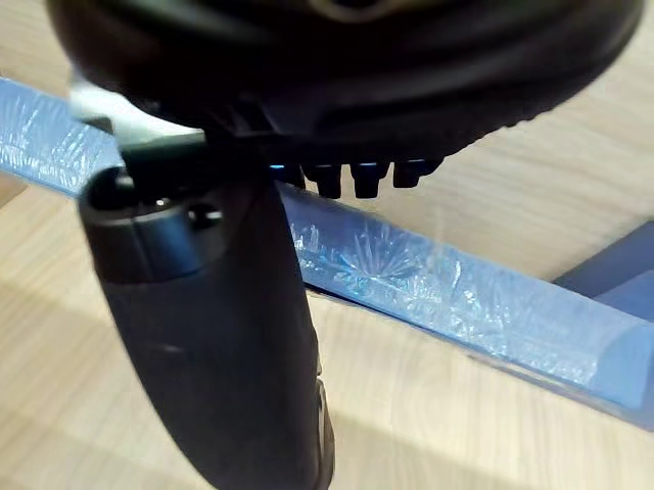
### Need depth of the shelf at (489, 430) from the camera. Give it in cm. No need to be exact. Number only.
28

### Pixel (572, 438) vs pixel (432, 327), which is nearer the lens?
pixel (432, 327)

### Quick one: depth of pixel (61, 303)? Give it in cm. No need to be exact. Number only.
26

